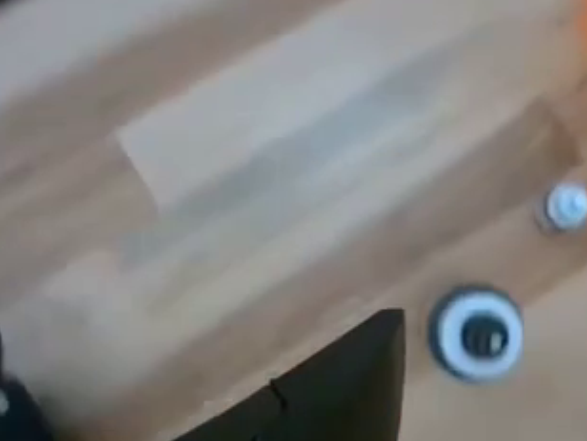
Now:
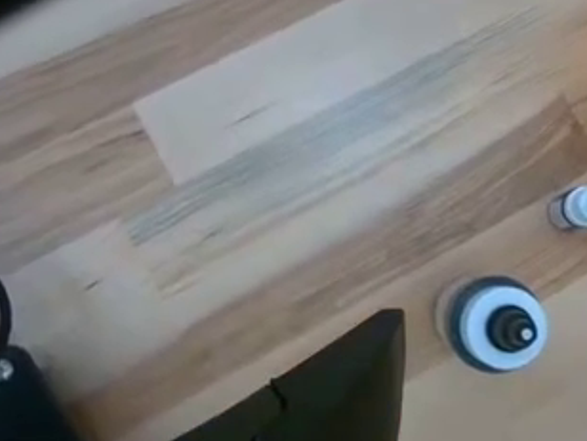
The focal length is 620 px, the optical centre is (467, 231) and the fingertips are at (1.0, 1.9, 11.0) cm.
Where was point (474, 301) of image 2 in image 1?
[449, 311]
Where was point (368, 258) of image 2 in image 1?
[354, 271]
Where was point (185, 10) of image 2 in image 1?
[162, 34]
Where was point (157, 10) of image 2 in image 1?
[134, 36]
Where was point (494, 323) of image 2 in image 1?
[468, 333]
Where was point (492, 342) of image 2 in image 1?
[468, 352]
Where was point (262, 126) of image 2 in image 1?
[244, 146]
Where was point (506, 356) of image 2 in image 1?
[482, 365]
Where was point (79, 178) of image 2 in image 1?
[65, 209]
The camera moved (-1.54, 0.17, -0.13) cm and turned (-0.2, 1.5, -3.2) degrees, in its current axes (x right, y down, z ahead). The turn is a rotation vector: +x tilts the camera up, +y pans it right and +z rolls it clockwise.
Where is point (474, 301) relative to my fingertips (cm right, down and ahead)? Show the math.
Match in image 1: (449, 311)
Lens distortion: small
Corrected for the turn = (449, 311) rotated by (0.2, -1.5, 3.2) degrees = (428, 307)
Shift in x = 428 - 474 = -46 px
Pixels from centre = 428 - 467 = -39 px
Depth = (focal length * move right - pixels from centre * move ahead) / shift = (620 * (-1.54) - (-39) * (-0.13)) / (-46) = (-954.8 - 5.07) / (-46) = -959.87 / (-46) = 20.9 cm
Right of the camera = (x - centre x) * depth / focal length = (474 - 467) * 20.9 / 620 = 0.2 cm
Down from the camera = (y - centre y) * depth / focal length = (301 - 231) * 20.9 / 620 = 2.4 cm
Offset = (right, down, depth) - fingertips = (0.2, 2.4, 20.9) - (1.0, 1.9, 11.0) = (-0.8, 0.5, 9.9) cm
If I closed now, would that point be between the fingertips? no
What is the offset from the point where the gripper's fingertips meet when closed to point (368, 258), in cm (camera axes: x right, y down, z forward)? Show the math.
Match in image 1: (354, 271)
Lens distortion: small
Corrected for the turn = (354, 271) rotated by (0.2, -1.5, 3.2) degrees = (335, 262)
Shift in x = 335 - 368 = -33 px
Pixels from centre = 335 - 467 = -132 px
Depth = (focal length * move right - pixels from centre * move ahead) / shift = (620 * (-1.54) - (-132) * (-0.13)) / (-33) = (-954.8 - 17.16) / (-33) = -971.96 / (-33) = 29.5 cm
Right of the camera = (x - centre x) * depth / focal length = (368 - 467) * 29.5 / 620 = -4.7 cm
Down from the camera = (y - centre y) * depth / focal length = (258 - 231) * 29.5 / 620 = 1.3 cm
Offset = (right, down, depth) - fingertips = (-4.7, 1.3, 29.5) - (1.0, 1.9, 11.0) = (-5.7, -0.6, 18.5) cm
If I closed now, would that point be between the fingertips? no
